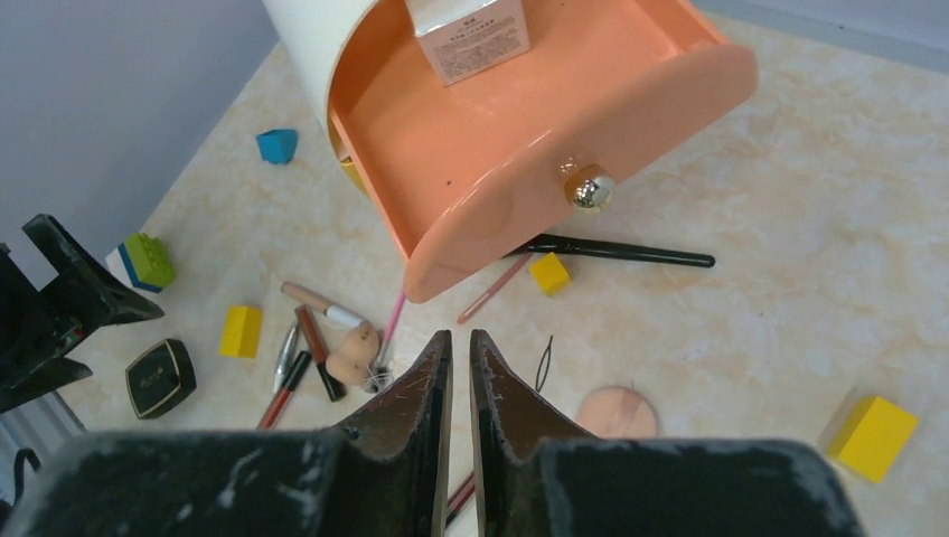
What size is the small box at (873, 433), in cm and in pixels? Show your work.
True size ≈ 5.0 cm
Opposite edges: (851, 469), (893, 404)
Size in the image = √((893 − 851)² + (469 − 404)²) = 77 px
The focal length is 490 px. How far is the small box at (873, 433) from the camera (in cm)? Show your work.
Depth = focal length × true size ÷ size in the image = 490 × 5.0 ÷ 77 = 31.8 cm
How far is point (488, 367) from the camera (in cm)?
10.9
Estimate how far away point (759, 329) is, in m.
0.367
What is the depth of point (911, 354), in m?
0.335
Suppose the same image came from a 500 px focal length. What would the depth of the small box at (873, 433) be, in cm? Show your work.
Depth = focal length × true size ÷ size in the image = 500 × 5.0 ÷ 77 = 32.5 cm
